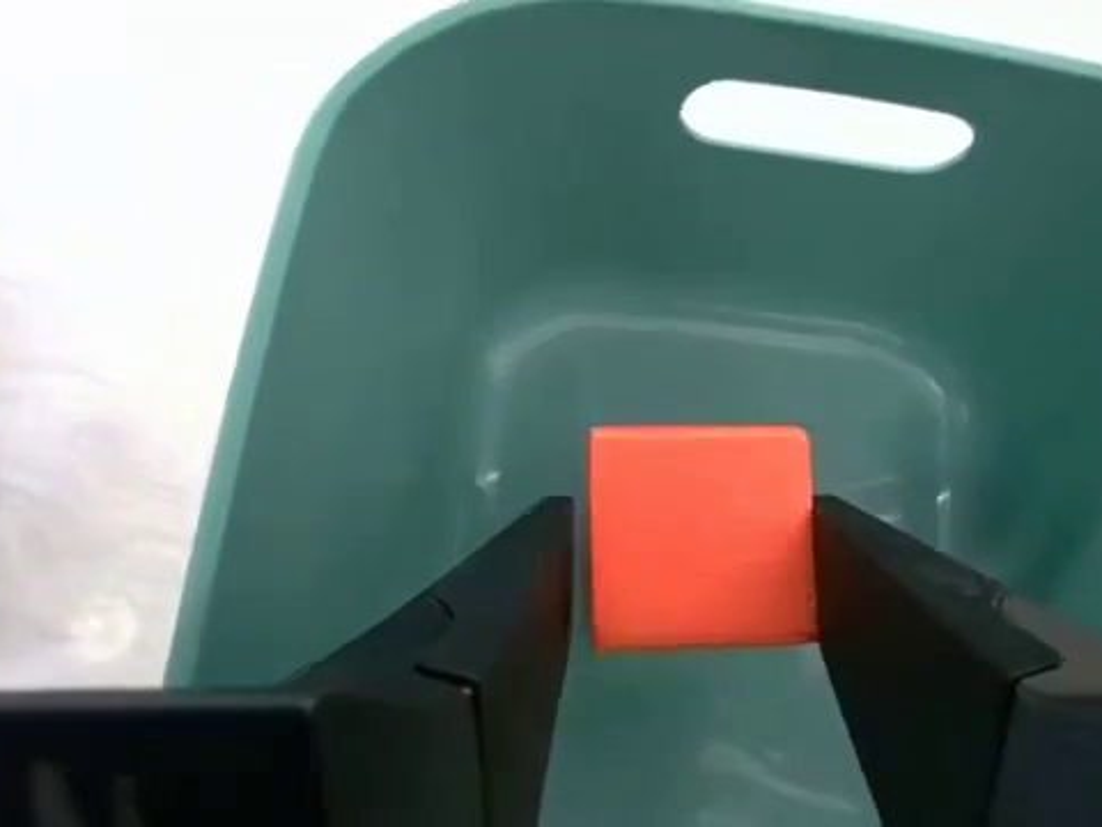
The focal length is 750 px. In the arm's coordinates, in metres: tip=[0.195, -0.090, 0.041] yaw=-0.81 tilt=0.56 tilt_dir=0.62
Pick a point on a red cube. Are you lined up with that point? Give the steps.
Red cube: at (696, 534)
Spot straight below the gripper: (707, 536)
Gap right in the image ≈ -0.003 m
Gap up in the image ≈ 0.000 m
Image right, in the arm's axes = (cos(yaw), sin(yaw)) = (cos(-0.81), sin(-0.81)) = (0.689, -0.724)
Image up, in the arm's axes = (-sin(yaw), cos(yaw)) = (0.724, 0.689)
Move = gap right * image right + gap up * image up = -0.003 * (0.689, -0.724) + 0.000 * (0.724, 0.689) = (-0.002, 0.002) m
Goal = tip + move = (0.195, -0.090) + (-0.002, 0.002) = (0.193, -0.088) m
Distance to move = sqrt((-0.002)^2 + 0.002^2) = 0.003 m
Lined up (within 0.02 m)? 0.003 < 0.02, so yes
